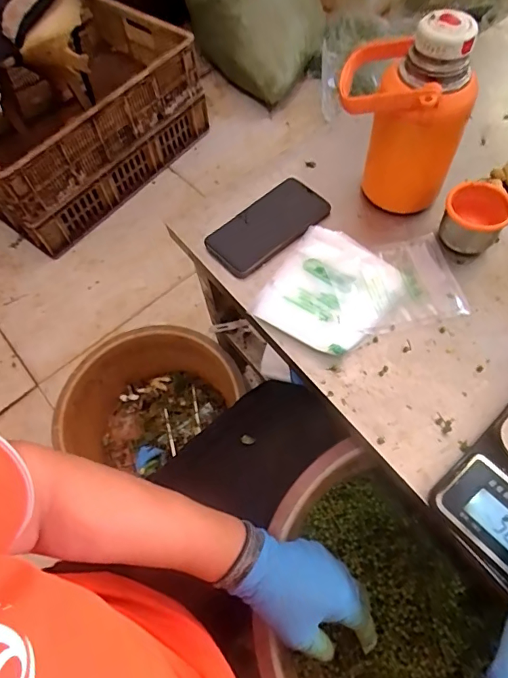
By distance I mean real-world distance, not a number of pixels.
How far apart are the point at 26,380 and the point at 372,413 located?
33.92 inches

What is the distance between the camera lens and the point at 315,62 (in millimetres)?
1487

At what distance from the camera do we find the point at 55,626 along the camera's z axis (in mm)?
225

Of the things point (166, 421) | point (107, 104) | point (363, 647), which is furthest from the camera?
point (107, 104)

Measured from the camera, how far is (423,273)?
1.754ft

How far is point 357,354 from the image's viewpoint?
487 mm

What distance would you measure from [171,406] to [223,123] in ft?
3.273

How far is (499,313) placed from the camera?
1.664ft

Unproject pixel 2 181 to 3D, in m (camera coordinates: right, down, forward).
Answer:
(-0.550, -0.344, 1.011)

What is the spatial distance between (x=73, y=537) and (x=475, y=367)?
0.405m

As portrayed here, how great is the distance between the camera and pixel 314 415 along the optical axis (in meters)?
0.533

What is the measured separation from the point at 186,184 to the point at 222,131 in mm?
240

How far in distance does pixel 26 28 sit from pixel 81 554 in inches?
41.82

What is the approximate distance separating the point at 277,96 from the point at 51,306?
902 millimetres

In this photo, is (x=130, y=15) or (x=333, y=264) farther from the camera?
(x=130, y=15)

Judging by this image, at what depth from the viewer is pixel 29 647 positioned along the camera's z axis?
0.666ft

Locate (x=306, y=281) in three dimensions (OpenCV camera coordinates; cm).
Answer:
(6.0, -6.5, 52.8)

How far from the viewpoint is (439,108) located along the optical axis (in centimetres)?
45.1

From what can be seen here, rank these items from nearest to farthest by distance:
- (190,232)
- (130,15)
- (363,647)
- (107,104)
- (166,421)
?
(363,647), (190,232), (166,421), (107,104), (130,15)

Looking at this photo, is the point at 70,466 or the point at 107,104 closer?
the point at 70,466

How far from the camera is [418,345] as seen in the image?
0.491 meters

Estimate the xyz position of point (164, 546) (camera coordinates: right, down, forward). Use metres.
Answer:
(-0.072, 0.167, 0.373)

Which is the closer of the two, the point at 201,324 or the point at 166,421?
the point at 166,421
